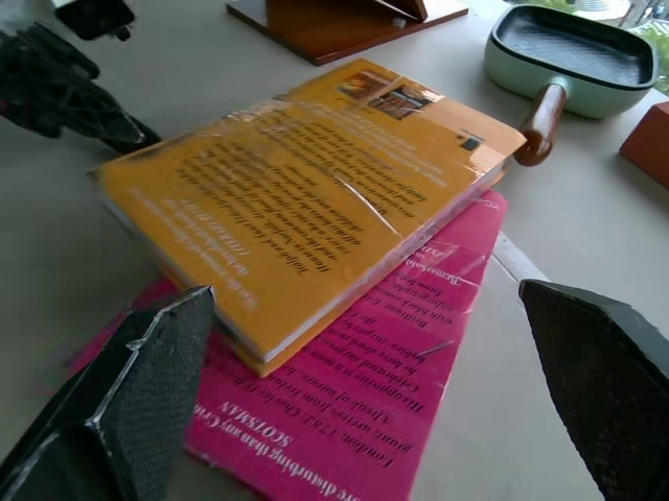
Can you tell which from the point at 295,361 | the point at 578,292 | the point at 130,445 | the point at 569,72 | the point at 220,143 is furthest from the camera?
the point at 569,72

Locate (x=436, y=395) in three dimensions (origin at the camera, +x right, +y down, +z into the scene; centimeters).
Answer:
(4.0, 5.4, 15.3)

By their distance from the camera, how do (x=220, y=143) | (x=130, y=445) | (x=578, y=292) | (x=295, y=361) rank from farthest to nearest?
(x=220, y=143), (x=295, y=361), (x=578, y=292), (x=130, y=445)

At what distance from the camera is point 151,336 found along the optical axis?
2.74 inches

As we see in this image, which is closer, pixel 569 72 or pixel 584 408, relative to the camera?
pixel 584 408

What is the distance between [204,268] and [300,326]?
45 mm

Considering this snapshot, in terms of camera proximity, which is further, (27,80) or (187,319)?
(27,80)

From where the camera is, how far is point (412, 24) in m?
0.471

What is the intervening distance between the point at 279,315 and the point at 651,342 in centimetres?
11.0

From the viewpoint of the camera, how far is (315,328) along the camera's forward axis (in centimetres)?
15.9

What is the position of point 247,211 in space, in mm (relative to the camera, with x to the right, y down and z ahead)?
(-37, -17, 185)

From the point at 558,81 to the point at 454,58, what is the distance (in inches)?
4.60

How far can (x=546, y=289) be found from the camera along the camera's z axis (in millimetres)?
91

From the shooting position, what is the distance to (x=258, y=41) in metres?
0.417

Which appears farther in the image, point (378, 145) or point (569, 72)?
point (569, 72)

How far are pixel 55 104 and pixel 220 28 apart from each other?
0.252 meters

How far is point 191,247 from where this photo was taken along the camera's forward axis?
16.8 centimetres

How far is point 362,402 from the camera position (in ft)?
0.484

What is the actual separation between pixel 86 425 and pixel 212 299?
0.048 m

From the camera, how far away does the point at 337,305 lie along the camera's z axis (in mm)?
162

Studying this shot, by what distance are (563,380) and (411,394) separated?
0.076 meters

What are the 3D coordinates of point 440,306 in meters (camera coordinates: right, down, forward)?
(0.050, 0.025, 0.183)

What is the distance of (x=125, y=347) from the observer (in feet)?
0.219
